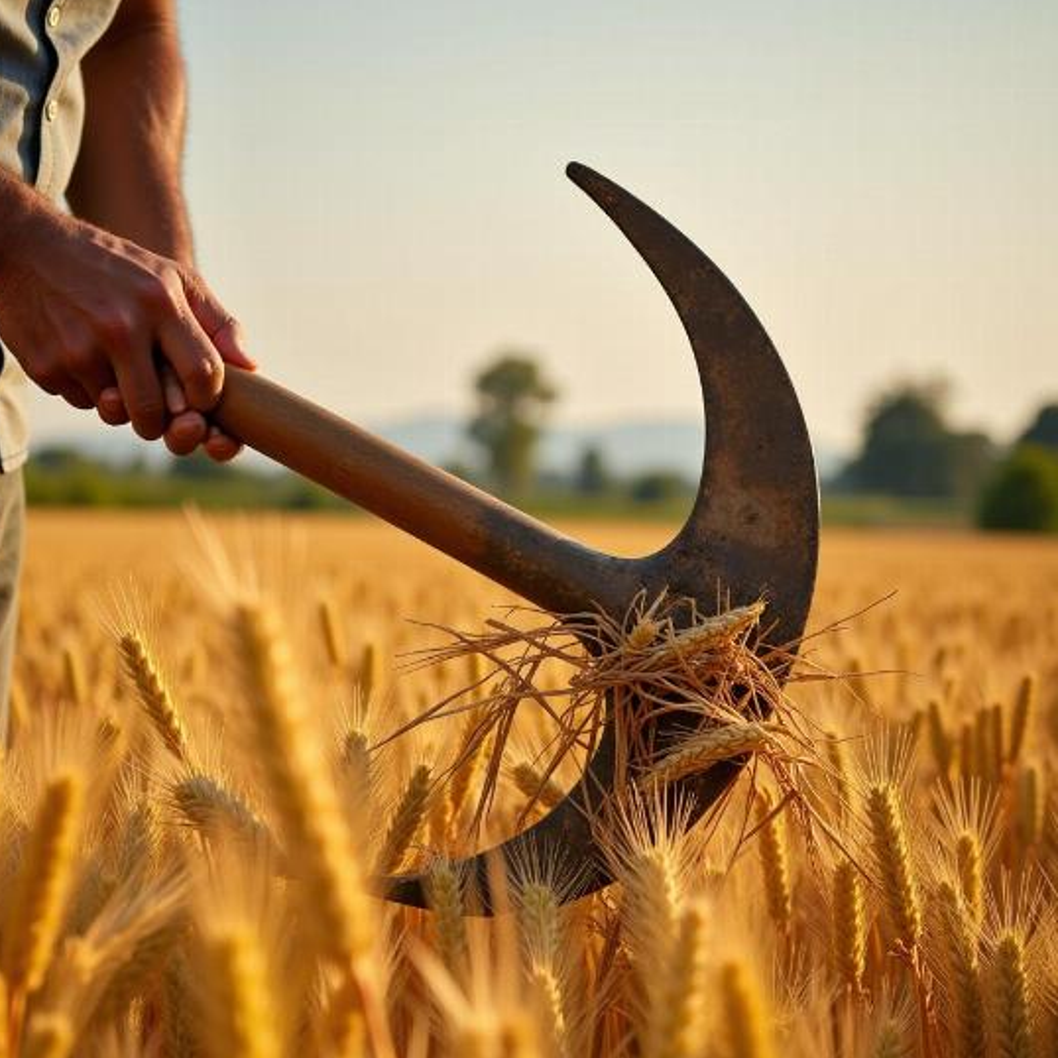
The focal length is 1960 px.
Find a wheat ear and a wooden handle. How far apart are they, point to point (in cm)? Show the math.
Wheat ear: at (301, 789), depth ≈ 55.0 cm
Wooden handle: at (411, 494), depth ≈ 80.3 cm
Offset across the image ≈ 9.7 cm
Depth offset = 80.3 − 55.0 = 25.3 cm
Total distance = √(offset across the image² + depth offset²) = √(9.7² + 25.3²) = 27.1 cm
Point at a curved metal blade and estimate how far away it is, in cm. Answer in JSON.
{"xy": [712, 541], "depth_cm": 81.9}
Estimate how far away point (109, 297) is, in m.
0.793
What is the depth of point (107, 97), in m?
1.041
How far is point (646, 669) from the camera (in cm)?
77.5
